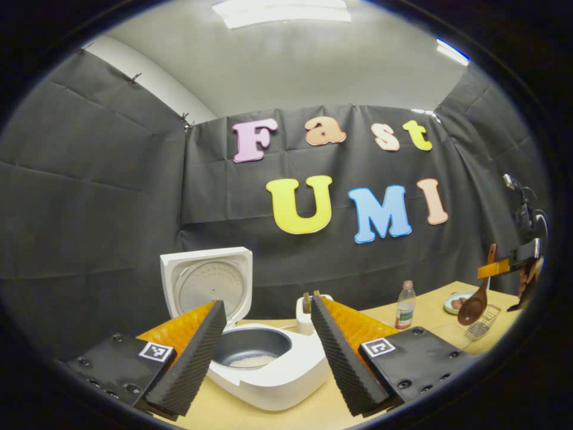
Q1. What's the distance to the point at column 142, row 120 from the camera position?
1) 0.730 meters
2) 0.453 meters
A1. 1

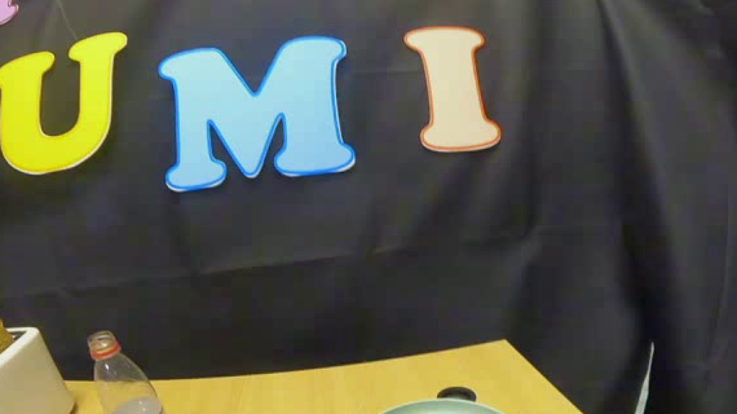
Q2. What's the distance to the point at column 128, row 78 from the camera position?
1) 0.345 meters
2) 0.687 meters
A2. 2

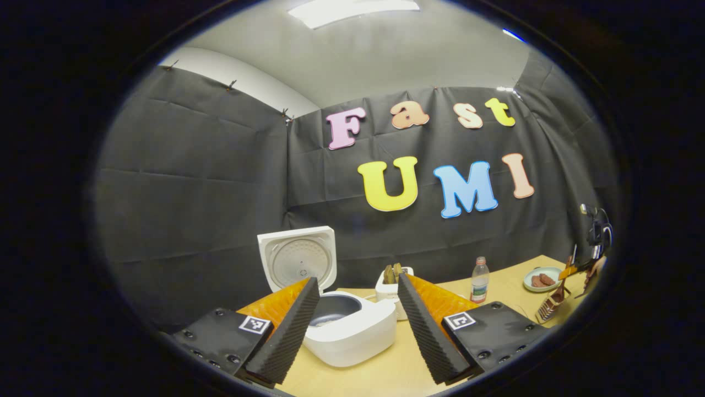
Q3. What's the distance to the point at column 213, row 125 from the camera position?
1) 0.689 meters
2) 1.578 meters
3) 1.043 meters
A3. 1

